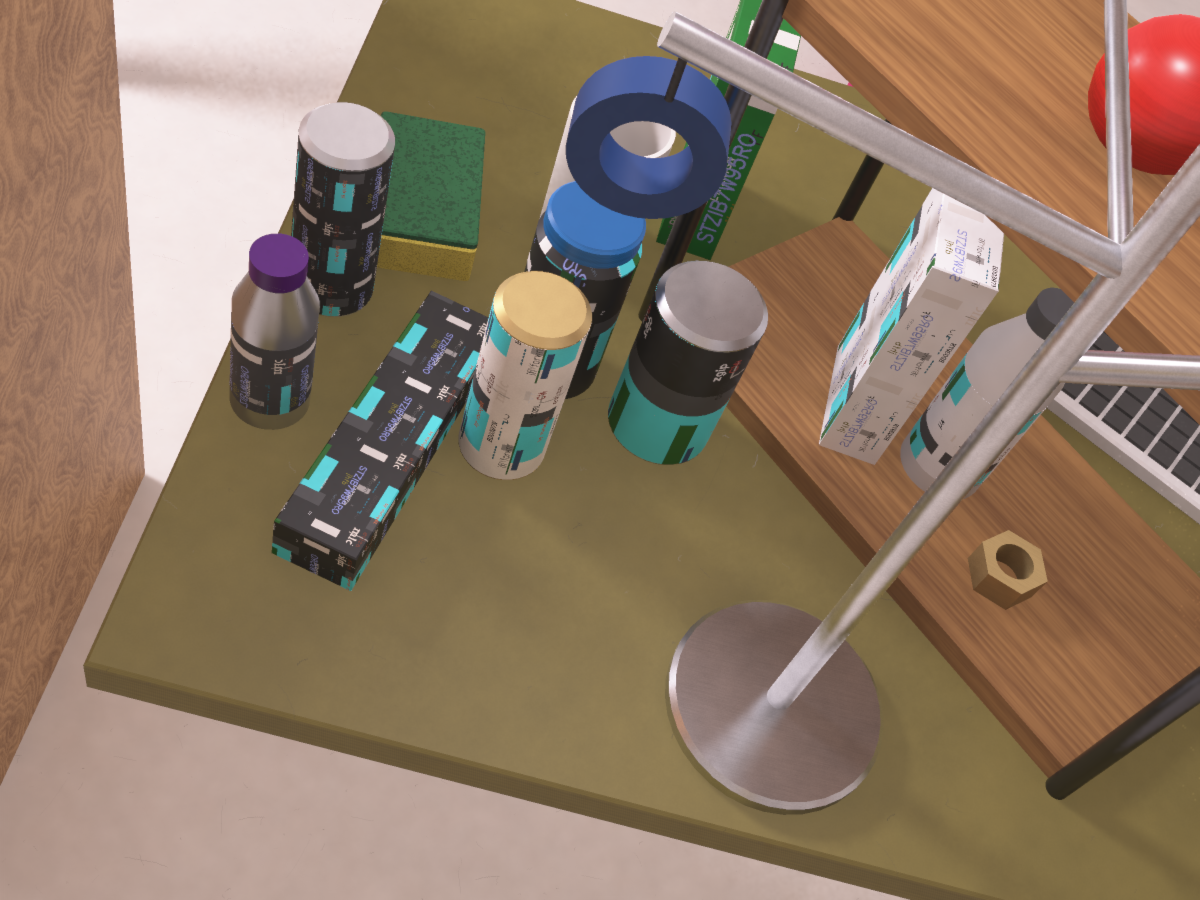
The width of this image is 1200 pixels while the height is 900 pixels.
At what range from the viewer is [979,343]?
30.80 inches

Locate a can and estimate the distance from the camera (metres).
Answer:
[686,361], 0.756 metres

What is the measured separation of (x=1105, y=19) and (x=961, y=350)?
0.415m

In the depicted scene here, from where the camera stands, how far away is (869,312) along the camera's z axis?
2.767 feet

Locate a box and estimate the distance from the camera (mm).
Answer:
(382, 445), 758 mm

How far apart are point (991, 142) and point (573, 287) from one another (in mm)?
223

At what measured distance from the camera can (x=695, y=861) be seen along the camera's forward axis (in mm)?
1652

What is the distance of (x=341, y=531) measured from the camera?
72.1 centimetres

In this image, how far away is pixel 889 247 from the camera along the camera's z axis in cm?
100.3

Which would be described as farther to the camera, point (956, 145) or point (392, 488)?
point (392, 488)

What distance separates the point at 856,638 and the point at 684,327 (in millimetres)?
215

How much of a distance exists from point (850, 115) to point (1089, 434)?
0.573m

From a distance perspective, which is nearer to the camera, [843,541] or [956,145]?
[956,145]

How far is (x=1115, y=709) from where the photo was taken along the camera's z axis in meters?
0.795

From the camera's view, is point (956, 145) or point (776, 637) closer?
point (956, 145)

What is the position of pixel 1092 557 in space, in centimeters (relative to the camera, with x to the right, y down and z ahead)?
(31.1, 6.8, 85.6)

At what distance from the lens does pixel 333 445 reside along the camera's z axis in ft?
2.461

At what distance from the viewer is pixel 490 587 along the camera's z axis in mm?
764

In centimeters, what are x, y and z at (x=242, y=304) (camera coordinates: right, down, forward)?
(-18.9, -7.7, 71.6)
